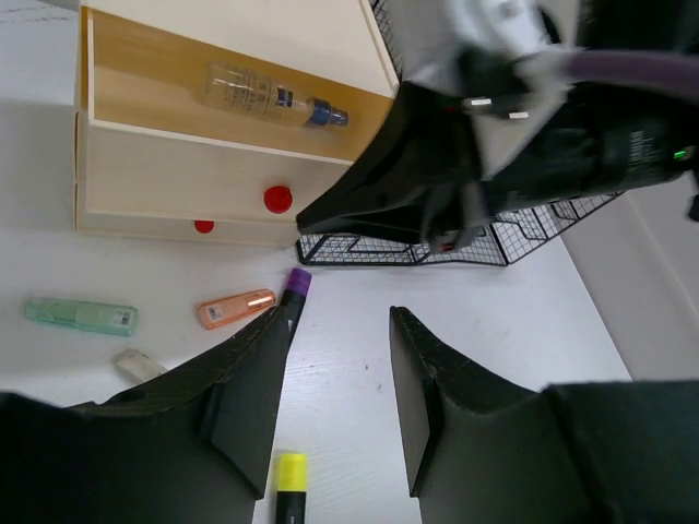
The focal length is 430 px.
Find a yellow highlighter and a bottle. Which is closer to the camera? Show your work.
Yellow highlighter: pixel (292, 488), depth ≈ 37.9 cm
Bottle: pixel (236, 90), depth ≈ 30.5 cm
Depths: 30.5 < 37.9
Closer to the camera: bottle
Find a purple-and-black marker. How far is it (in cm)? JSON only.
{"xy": [295, 283], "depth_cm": 48.7}
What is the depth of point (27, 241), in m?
0.380
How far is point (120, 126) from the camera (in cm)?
20.8
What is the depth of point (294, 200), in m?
0.305
